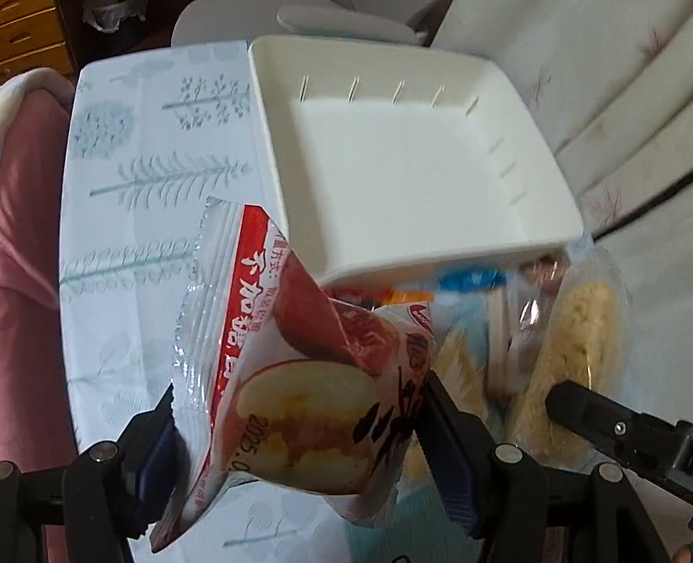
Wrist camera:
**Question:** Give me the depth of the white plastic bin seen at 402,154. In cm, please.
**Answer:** 40.9

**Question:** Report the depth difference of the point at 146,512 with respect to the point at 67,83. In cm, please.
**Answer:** -45.6

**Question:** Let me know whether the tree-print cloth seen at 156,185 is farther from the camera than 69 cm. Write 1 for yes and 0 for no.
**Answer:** 0

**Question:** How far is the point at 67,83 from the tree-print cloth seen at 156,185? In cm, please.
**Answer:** 51.0

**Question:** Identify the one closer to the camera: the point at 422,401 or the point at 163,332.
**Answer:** point at 422,401

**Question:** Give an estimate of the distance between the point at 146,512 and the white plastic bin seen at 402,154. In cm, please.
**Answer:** 41.1

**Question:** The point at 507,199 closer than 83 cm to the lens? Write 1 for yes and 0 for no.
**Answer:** 1

